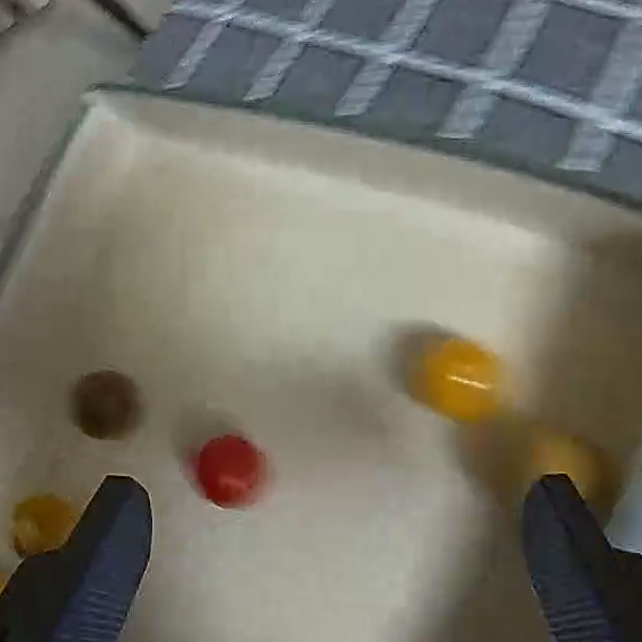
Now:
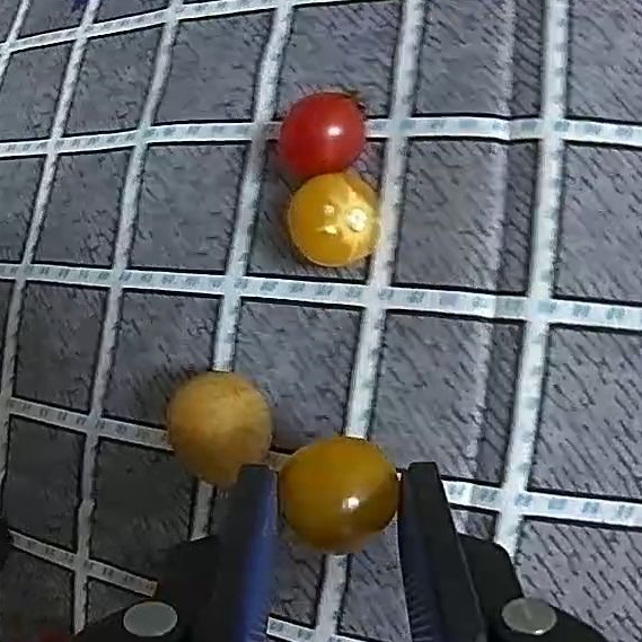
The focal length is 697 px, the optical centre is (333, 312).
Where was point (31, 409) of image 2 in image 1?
out of view
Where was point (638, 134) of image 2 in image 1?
out of view
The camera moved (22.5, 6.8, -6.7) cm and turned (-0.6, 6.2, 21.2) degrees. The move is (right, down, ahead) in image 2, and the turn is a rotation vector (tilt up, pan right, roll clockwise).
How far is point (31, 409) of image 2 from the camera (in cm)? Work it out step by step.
Same point in image 1: out of view, so can't triangulate
Depth by eye ≈ 20.2 cm
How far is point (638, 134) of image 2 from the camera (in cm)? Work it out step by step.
Same point in image 1: out of view, so can't triangulate
Depth by eye ≈ 14.9 cm
